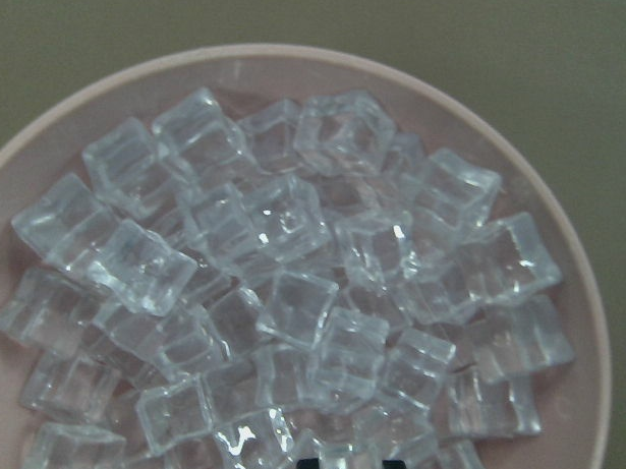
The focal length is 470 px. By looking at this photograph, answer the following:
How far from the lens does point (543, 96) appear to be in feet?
0.768

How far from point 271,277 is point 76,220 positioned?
2.69 inches

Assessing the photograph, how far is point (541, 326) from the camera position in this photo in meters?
0.150

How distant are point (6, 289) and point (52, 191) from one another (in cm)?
3.8

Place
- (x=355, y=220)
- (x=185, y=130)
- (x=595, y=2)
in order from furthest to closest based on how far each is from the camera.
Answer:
1. (x=595, y=2)
2. (x=355, y=220)
3. (x=185, y=130)

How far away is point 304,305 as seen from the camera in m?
0.169

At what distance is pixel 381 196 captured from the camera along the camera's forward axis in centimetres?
16.3

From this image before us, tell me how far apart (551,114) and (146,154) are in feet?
0.636

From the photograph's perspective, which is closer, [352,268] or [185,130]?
[185,130]

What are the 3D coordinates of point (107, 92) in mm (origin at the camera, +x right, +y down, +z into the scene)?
(-57, -39, 131)

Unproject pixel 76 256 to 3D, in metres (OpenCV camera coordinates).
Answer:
(-0.076, 0.007, 0.154)

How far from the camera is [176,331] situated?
176 millimetres

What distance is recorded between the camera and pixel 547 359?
0.148m

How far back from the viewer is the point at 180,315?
6.93 inches

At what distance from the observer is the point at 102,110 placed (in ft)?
0.453

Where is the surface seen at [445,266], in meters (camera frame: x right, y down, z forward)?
(0.044, 0.010, 0.156)

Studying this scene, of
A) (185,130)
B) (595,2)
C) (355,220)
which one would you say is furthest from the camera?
(595,2)

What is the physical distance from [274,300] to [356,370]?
0.127ft

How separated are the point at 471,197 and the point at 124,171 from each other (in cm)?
11.0

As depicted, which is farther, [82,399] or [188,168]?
[82,399]

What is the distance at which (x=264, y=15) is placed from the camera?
0.750 ft

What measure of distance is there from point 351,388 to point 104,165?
0.113m

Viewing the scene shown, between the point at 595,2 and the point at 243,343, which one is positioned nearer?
the point at 243,343
